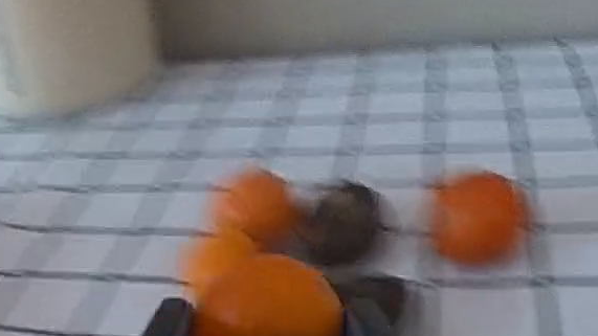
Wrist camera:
> Is a leftward sweep from the image centre the one that risks meeting the orange fruit @ 478,222?
no
> Would taping a card over the left half of the image leave the orange fruit @ 478,222 mostly uncovered?
yes
